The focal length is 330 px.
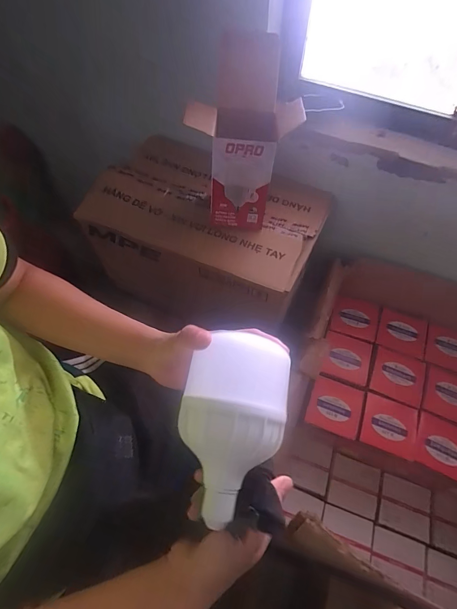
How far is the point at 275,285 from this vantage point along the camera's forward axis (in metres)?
0.594

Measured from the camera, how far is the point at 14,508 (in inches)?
11.93

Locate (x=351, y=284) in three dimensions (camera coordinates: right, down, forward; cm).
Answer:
(34.1, -5.5, 90.6)

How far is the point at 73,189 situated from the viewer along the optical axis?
1287 millimetres

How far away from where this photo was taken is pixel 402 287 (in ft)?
2.765

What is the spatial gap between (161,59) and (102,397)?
0.729 m

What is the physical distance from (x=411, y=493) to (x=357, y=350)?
0.378 metres

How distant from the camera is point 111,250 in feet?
2.685

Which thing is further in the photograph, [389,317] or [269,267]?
[389,317]

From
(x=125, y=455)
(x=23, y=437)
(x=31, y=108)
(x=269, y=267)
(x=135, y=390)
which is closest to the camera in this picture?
(x=23, y=437)

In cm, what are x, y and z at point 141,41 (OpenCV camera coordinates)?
(-18.8, -56.9, 70.7)

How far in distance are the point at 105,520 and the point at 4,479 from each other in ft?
0.525

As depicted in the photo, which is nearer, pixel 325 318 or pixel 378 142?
pixel 378 142

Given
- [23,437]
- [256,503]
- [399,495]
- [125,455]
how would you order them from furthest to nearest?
[399,495] → [125,455] → [23,437] → [256,503]

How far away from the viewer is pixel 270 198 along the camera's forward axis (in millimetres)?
712

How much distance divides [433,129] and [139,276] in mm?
721

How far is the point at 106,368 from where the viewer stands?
1.776ft

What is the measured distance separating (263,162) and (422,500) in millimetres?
880

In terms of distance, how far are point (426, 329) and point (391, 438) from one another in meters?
0.309

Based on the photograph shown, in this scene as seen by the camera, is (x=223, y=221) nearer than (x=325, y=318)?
Yes

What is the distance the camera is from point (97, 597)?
273 mm

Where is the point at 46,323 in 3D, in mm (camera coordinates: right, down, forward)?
(-220, 24, 395)

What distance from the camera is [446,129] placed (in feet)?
2.070
